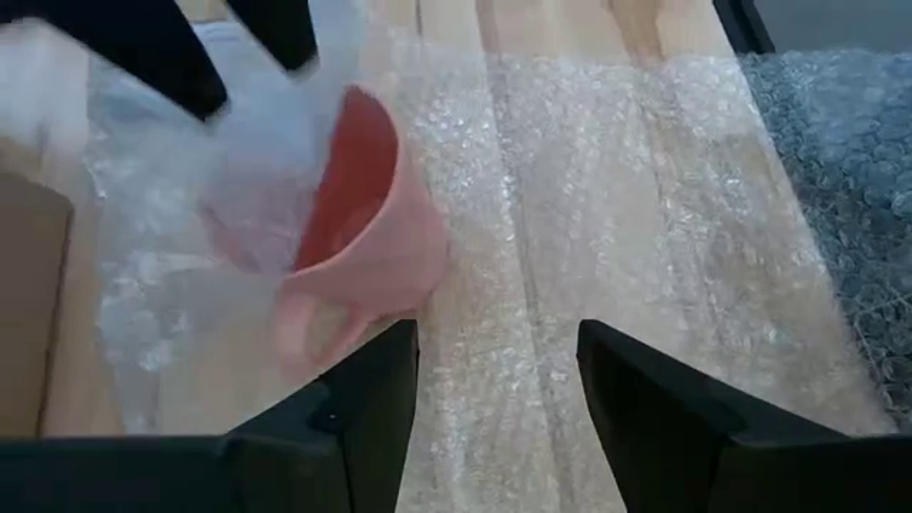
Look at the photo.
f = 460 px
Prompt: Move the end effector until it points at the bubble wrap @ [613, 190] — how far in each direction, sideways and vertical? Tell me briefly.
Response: Translate 0.074 meters to the right and 0.006 meters up.

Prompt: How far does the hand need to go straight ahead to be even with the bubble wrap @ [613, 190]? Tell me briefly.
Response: The bubble wrap @ [613, 190] is 0.155 meters ahead.

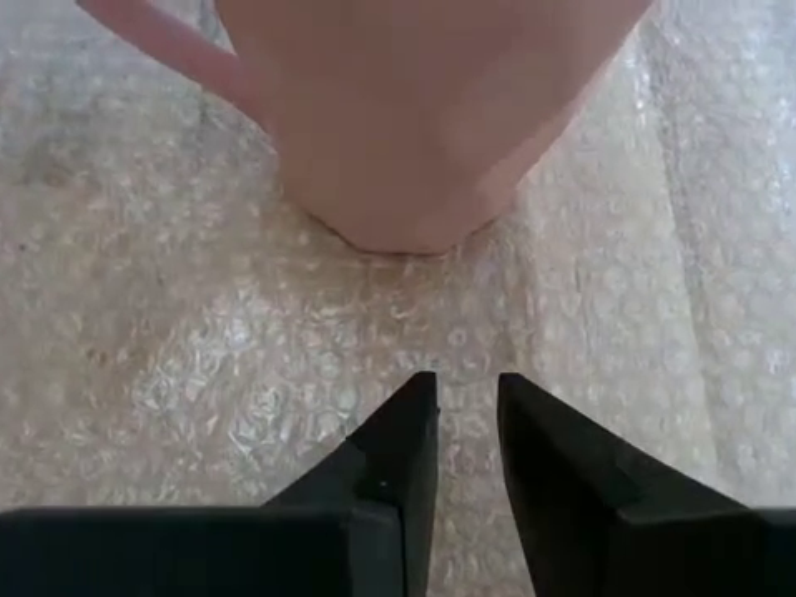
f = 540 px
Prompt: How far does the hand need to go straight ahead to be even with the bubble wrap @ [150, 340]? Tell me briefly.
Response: The bubble wrap @ [150, 340] is 0.034 meters ahead.

